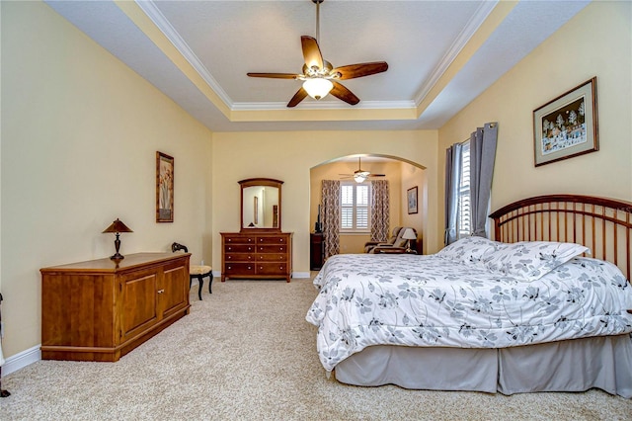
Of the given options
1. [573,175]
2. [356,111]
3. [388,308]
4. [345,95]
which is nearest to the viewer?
[388,308]

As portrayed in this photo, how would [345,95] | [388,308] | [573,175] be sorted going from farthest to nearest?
[345,95]
[573,175]
[388,308]

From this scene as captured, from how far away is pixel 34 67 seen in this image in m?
2.39

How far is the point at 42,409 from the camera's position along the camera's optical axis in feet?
5.97

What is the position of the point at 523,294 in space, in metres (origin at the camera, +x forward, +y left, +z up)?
(2.03, -1.38, -0.55)

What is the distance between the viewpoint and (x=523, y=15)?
8.41 feet

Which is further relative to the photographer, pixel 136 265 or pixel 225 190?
pixel 225 190

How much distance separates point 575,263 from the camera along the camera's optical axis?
7.19ft

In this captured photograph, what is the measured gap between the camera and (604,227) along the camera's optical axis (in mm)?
2281

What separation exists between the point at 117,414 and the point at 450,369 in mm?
2107

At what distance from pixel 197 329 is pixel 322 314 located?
1668mm

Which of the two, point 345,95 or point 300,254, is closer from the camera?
point 345,95

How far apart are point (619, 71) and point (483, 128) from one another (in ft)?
5.57

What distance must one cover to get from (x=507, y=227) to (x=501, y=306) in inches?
73.5

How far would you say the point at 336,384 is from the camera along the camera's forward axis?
2125 mm

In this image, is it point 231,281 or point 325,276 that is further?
point 231,281

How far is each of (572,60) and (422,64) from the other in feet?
5.50

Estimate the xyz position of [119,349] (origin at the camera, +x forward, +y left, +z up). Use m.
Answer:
(2.49, 1.60, -1.13)

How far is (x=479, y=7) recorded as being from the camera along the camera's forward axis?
9.30ft

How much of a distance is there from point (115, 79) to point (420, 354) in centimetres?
390

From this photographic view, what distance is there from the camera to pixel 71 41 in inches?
107

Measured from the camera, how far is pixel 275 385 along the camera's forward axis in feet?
6.92

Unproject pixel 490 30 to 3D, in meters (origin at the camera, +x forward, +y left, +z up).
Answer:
(2.85, -1.62, 1.68)
